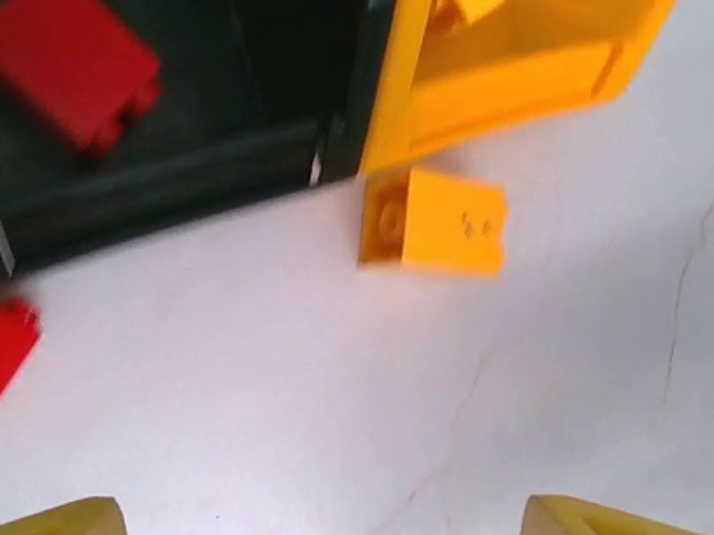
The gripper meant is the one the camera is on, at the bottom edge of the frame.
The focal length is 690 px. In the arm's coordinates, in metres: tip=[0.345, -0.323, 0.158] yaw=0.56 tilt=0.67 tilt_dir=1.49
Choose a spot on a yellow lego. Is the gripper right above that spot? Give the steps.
Yellow lego: at (428, 220)
Going straight down, the gripper lands at: (138, 416)
Gap right in the picture ≈ 0.087 m
Gap up in the picture ≈ 0.062 m
Picture right, in the arm's axes = (cos(yaw), sin(yaw)) = (cos(0.56), sin(0.56)) = (0.847, 0.531)
Picture up, in the arm's axes = (-sin(yaw), cos(yaw)) = (-0.531, 0.847)
Move = gap right × picture right + gap up × picture up = 0.087 × (0.847, 0.531) + 0.062 × (-0.531, 0.847) = (0.041, 0.099) m
Goal = tip + move = (0.345, -0.323) + (0.041, 0.099) = (0.386, -0.224) m
Distance to move = √(0.041² + 0.099²) = 0.107 m
Lined up (within 0.02 m)? 0.107 ≥ 0.02, so no
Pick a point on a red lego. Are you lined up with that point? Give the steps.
Red lego: at (51, 41)
Going straight down, the gripper lands at: (138, 416)
Gap right in the picture ≈ -0.031 m
Gap up in the picture ≈ 0.102 m
Picture right, in the arm's axes = (cos(yaw), sin(yaw)) = (cos(0.56), sin(0.56)) = (0.847, 0.531)
Picture up, in the arm's axes = (-sin(yaw), cos(yaw)) = (-0.531, 0.847)
Move = gap right × picture right + gap up × picture up = -0.031 × (0.847, 0.531) + 0.102 × (-0.531, 0.847) = (-0.080, 0.070) m
Goal = tip + move = (0.345, -0.323) + (-0.080, 0.070) = (0.265, -0.253) m
Distance to move = √((-0.080)² + 0.070²) = 0.106 m
Lined up (within 0.02 m)? 0.106 ≥ 0.02, so no
